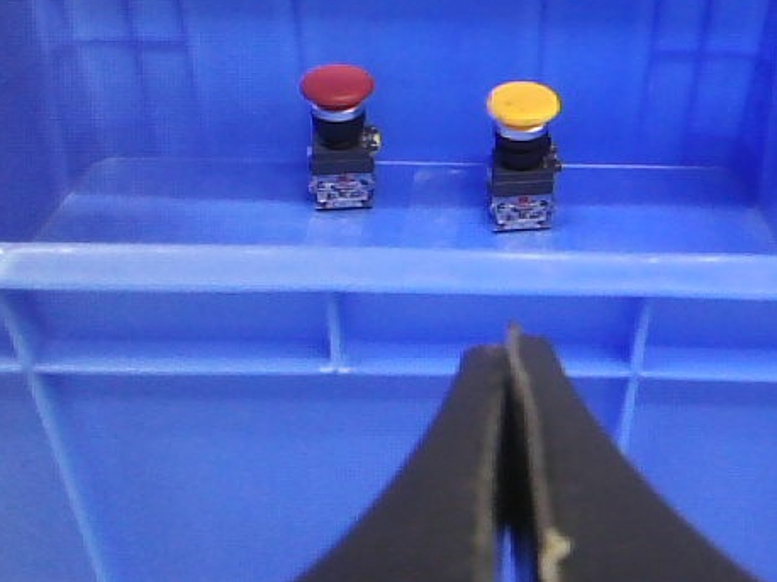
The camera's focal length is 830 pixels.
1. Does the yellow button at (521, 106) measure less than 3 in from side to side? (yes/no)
yes
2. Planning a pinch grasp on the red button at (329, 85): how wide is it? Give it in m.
0.038 m
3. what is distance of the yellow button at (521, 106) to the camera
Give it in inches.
Approximately 17.1 in.
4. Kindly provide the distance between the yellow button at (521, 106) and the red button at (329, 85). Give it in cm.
Just about 10.3 cm.
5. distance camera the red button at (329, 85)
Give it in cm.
It's about 44.6 cm away.
